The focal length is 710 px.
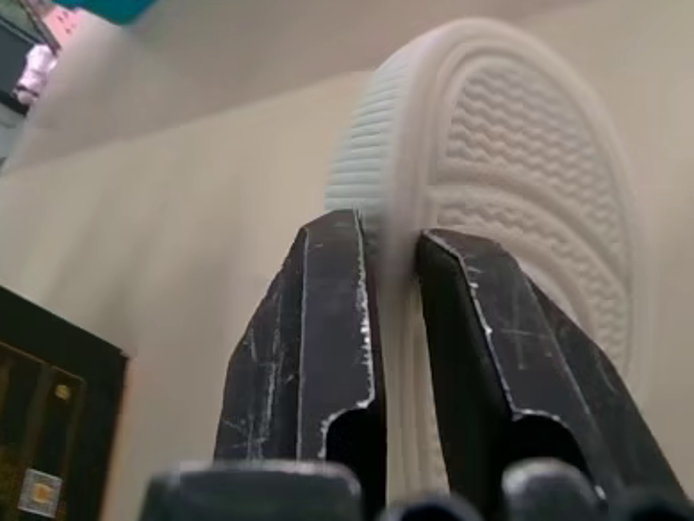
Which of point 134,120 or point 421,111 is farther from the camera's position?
point 134,120

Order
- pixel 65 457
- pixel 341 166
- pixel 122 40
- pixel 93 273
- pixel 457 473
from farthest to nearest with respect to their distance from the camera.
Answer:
1. pixel 122 40
2. pixel 93 273
3. pixel 65 457
4. pixel 341 166
5. pixel 457 473

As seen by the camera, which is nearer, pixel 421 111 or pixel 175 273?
pixel 421 111

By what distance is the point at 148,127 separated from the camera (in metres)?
0.446

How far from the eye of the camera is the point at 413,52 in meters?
0.114

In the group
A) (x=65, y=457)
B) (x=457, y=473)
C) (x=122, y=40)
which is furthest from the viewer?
(x=122, y=40)

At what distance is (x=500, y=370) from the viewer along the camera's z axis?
6.8 cm

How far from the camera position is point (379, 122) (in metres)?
0.109

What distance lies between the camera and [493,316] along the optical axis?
0.074 meters

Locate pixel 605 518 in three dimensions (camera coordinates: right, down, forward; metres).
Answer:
(0.021, 0.021, 0.059)

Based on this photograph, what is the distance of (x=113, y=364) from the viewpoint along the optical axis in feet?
1.060

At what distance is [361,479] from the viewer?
66 millimetres

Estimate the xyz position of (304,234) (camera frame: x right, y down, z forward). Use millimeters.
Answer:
(-5, -3, 90)

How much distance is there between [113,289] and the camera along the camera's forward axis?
37.4 cm

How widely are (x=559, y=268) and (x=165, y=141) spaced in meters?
0.330

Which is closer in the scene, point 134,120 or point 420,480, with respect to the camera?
point 420,480

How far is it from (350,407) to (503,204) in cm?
6.5

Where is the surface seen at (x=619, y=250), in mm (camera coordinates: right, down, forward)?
(56, -2, 144)

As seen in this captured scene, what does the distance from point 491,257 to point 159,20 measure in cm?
50.2

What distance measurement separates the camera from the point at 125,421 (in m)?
0.313

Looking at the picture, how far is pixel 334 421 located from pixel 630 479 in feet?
0.094

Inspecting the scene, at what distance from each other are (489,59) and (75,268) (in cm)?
35.6

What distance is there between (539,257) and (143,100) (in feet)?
1.319
